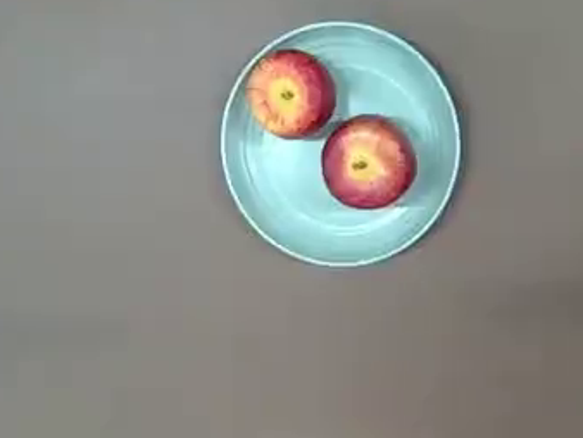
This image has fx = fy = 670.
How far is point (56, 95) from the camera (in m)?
0.591
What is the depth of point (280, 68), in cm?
50.8
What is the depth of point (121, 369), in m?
0.648
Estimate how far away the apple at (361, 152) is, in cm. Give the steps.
Physical size ≈ 7.1 cm
Opposite edges: (346, 121), (388, 204)
Size in pixels = √((388 - 346)² + (204 - 121)²) = 93 px
Depth = focal length · physical size / size in pixels = 670 · 7.1 / 93 = 51.2 cm
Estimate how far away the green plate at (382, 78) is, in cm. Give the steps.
Physical size ≈ 20.0 cm
Opposite edges: (340, 23), (340, 266)
Size in pixels = 266 - 23 = 243 px
Depth = focal length · physical size / size in pixels = 670 · 20.0 / 243 = 55.1 cm
